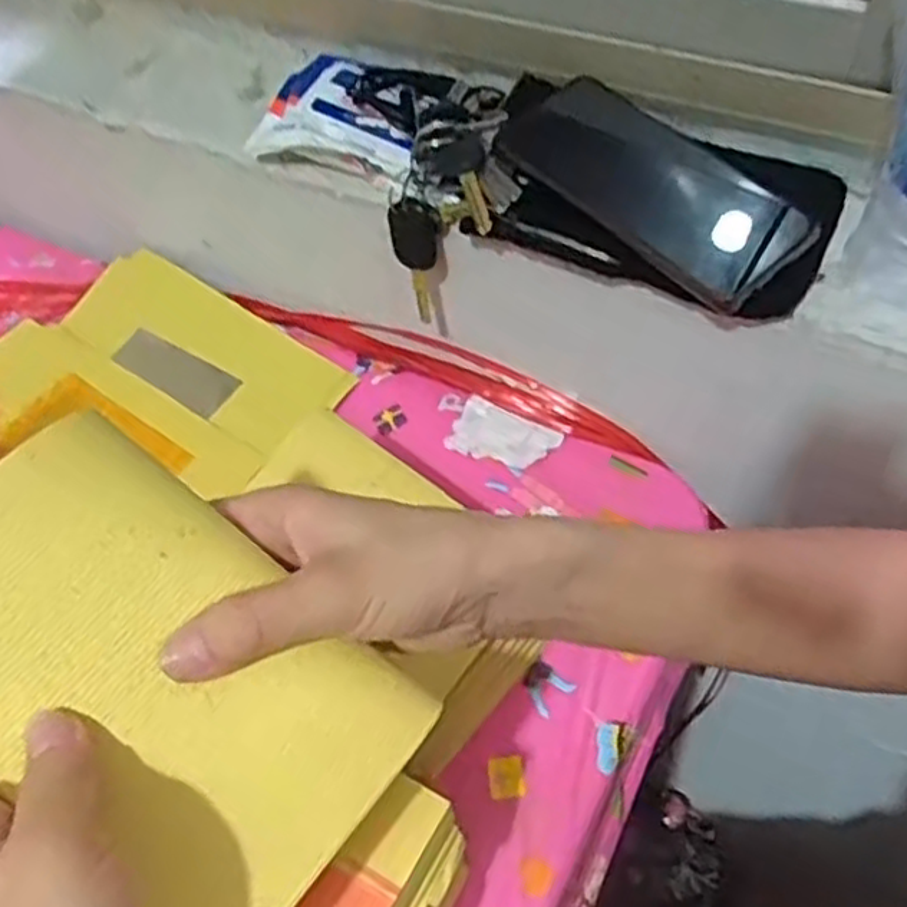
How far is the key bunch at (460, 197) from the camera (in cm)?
52.5
